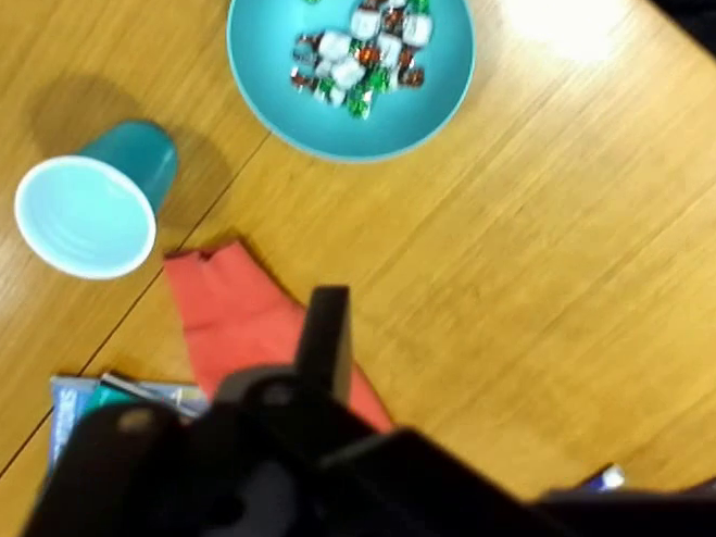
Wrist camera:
Name the smaller of the two real objects: the teal bowl located at (x=269, y=14) or the teal cup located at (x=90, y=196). the teal cup
To land on the teal cup, should the teal bowl located at (x=269, y=14) move up or down on screen? down
Which side of the image would the teal cup move toward on its way to the teal bowl located at (x=269, y=14), the left or the right? right
